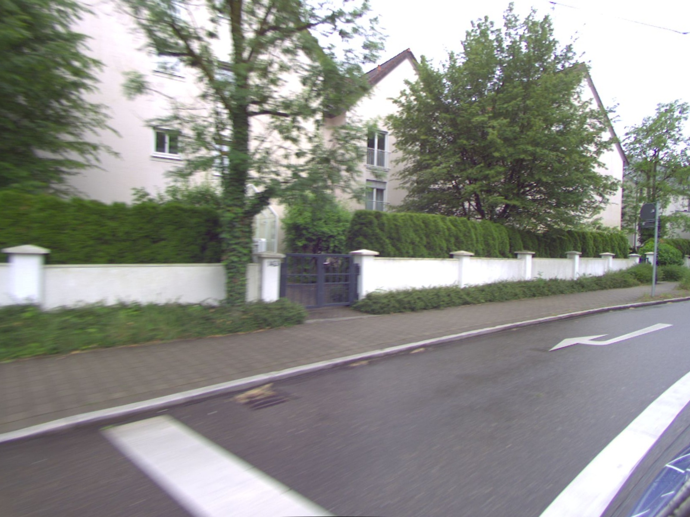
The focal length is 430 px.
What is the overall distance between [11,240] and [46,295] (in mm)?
960

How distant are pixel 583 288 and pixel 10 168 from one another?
17.8 m

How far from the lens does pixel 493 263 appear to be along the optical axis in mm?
13890

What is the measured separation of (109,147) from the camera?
13.1 meters

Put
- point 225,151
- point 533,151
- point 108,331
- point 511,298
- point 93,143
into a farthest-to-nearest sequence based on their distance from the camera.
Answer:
point 533,151 > point 511,298 > point 93,143 > point 225,151 > point 108,331

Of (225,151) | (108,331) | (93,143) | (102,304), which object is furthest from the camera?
(93,143)

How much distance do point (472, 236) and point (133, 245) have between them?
386 inches

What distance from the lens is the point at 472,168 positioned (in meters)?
15.4

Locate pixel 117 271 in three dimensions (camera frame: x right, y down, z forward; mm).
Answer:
(-3771, 205, 7016)

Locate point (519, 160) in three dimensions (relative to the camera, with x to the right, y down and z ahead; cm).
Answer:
(658, -355, 1625)

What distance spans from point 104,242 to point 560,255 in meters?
16.4

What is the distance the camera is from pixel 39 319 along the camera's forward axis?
5.99 m

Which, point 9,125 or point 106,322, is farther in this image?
point 9,125

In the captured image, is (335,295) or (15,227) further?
(335,295)

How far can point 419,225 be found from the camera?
39.7 feet

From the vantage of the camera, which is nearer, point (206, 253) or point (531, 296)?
point (206, 253)

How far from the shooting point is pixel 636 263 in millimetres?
22644

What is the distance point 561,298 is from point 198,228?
11.0 meters

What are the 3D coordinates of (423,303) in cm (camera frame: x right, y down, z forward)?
(188, 105, 1030)

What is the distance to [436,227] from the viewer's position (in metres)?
12.6

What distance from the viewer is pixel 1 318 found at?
19.1 ft

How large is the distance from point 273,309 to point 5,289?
409cm

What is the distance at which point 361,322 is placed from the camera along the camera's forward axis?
837cm
